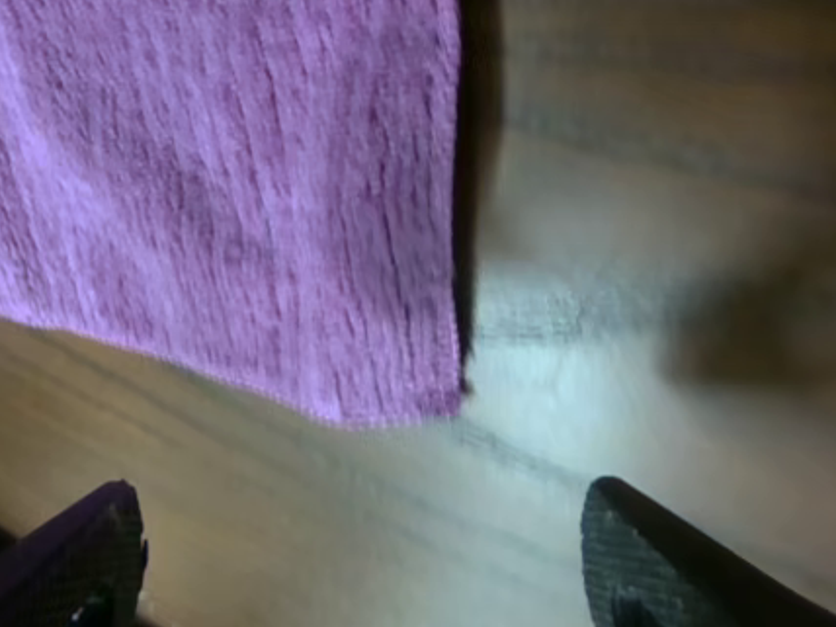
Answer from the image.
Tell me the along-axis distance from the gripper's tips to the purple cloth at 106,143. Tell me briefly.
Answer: Around 7.5 cm to go.
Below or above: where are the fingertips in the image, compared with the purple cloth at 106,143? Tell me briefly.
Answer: In the image, the fingertips are below the purple cloth at 106,143.
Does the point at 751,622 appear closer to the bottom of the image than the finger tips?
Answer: Yes.
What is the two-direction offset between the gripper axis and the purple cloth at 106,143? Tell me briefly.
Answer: Go 5.7 cm left and 4.3 cm up.
